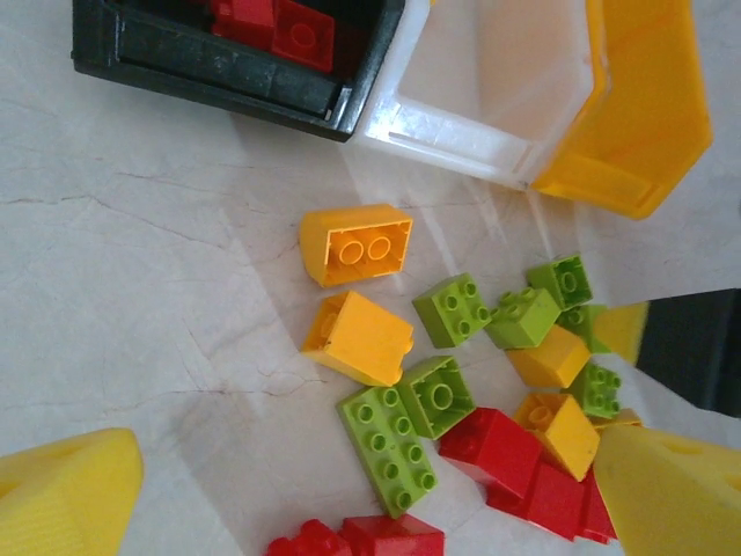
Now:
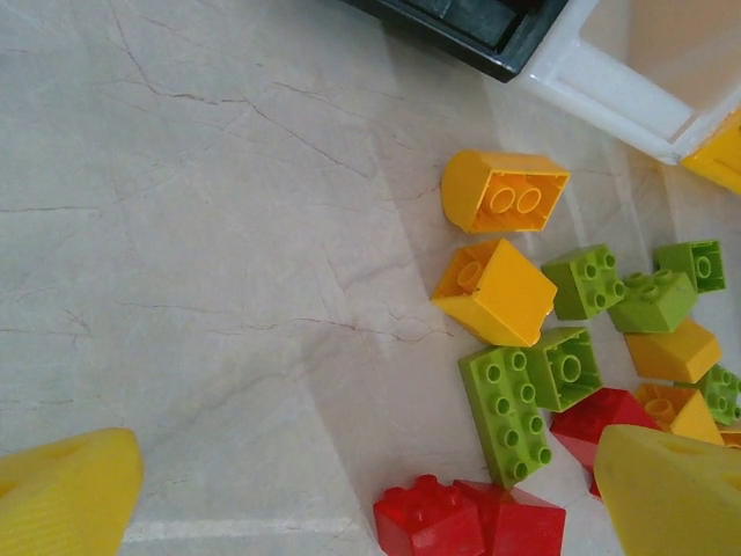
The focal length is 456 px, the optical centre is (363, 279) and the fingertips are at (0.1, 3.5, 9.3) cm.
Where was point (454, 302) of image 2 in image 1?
[317, 354]
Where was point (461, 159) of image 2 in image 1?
[308, 220]
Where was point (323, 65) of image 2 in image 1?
[167, 149]
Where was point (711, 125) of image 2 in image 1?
[546, 153]
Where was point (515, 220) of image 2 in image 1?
[373, 266]
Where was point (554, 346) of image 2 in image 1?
[420, 379]
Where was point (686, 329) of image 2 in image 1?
[551, 341]
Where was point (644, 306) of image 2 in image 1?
[510, 325]
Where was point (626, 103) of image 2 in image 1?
[464, 145]
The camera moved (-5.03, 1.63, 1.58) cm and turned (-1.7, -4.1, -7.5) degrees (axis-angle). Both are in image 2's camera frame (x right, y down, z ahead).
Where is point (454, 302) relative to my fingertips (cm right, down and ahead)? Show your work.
In image 1: (317, 354)
Lens distortion: small
With the camera's turn undone = (317, 354) rotated by (1.7, 4.1, 7.5) degrees = (341, 335)
Parallax in x = 341 − 454 = -113 px
Pixels from centre = 341 − 363 = -22 px
Depth = (focal length × move right − pixels from centre × move ahead) ÷ parallax = (456 × (-5.03) − (-22) × 1.58) ÷ (-113) = (-2293.68 − (-34.76)) ÷ (-113) = -2258.92 ÷ (-113) = 20.0 cm
Right of the camera = (x − centre x) × depth ÷ focal length = (454 − 363) × 20.0 ÷ 456 = 4.0 cm
Down from the camera = (y − centre y) × depth ÷ focal length = (302 − 279) × 20.0 ÷ 456 = 1.0 cm
Offset = (right, down, depth) − fingertips = (4.0, 1.0, 20.0) − (0.1, 3.5, 9.3) = (3.9, -2.5, 10.7) cm
Between the fingers? no
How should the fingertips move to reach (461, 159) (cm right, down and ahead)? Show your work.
In image 1: (308, 220)
Lens distortion: small
With the camera's turn undone = (308, 220) rotated by (1.7, 4.1, 7.5) degrees = (350, 202)
Parallax in x = 350 − 461 = -111 px
Pixels from centre = 350 − 363 = -13 px
Depth = (focal length × move right − pixels from centre × move ahead) ÷ parallax = (456 × (-5.03) − (-13) × 1.58) ÷ (-111) = (-2293.68 − (-20.54)) ÷ (-111) = -2273.14 ÷ (-111) = 20.5 cm
Right of the camera = (x − centre x) × depth ÷ focal length = (461 − 363) × 20.5 ÷ 456 = 4.4 cm
Down from the camera = (y − centre y) × depth ÷ focal length = (159 − 279) × 20.5 ÷ 456 = -5.4 cm
Offset = (right, down, depth) − fingertips = (4.4, -5.4, 20.5) − (0.1, 3.5, 9.3) = (4.3, -8.9, 11.2) cm
Between the fingers? no
